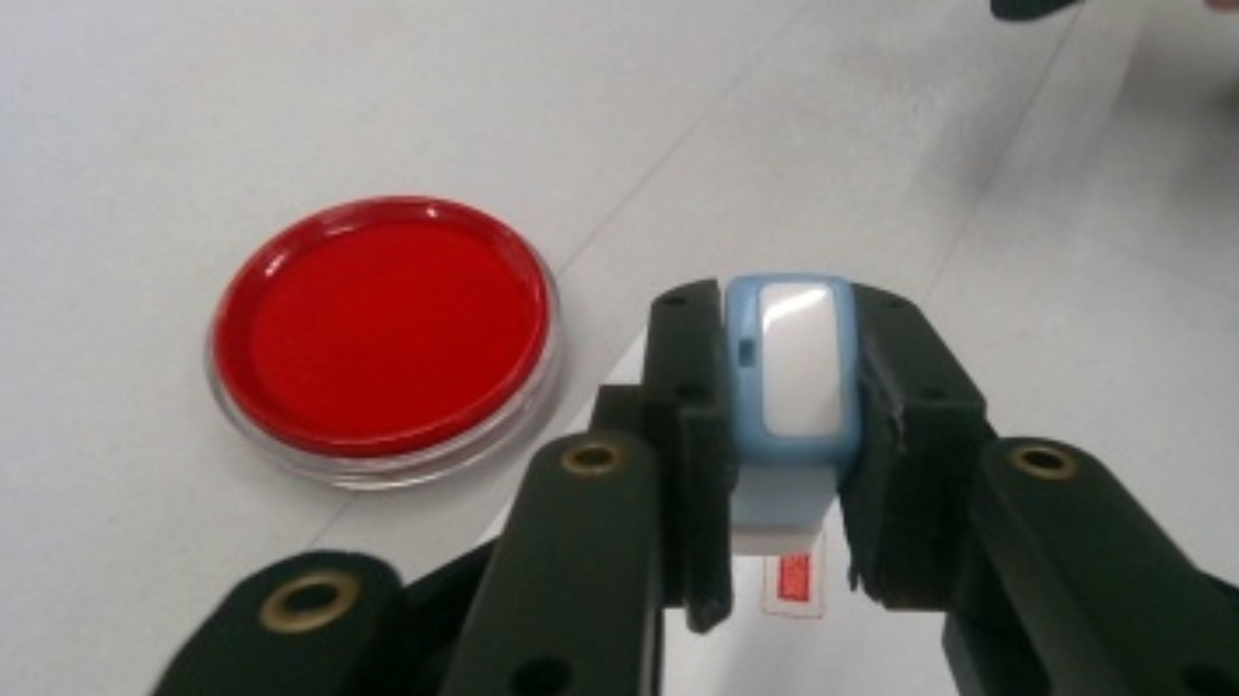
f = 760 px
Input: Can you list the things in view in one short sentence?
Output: There is a round red dish with a clear rim, a blue and white stamp-like object in a black gripper, and white paper with a red rectangular mark on a pale surface.
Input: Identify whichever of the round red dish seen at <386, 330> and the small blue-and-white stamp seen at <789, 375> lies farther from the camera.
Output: The round red dish, by depth.
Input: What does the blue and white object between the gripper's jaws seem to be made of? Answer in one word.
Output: Plastic
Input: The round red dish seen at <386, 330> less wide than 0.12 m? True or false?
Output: True.
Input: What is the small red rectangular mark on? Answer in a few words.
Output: On the white paper
